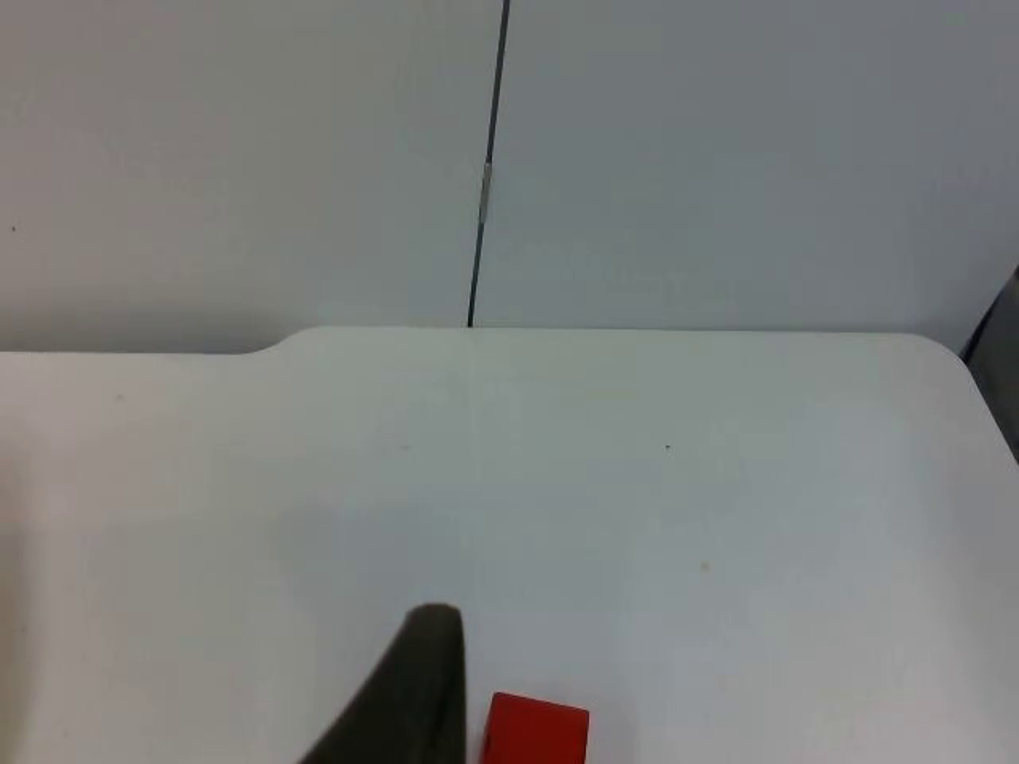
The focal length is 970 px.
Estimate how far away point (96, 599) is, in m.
0.537
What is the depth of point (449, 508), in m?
0.604
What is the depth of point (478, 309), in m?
0.696
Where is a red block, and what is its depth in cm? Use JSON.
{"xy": [537, 731], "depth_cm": 46.3}
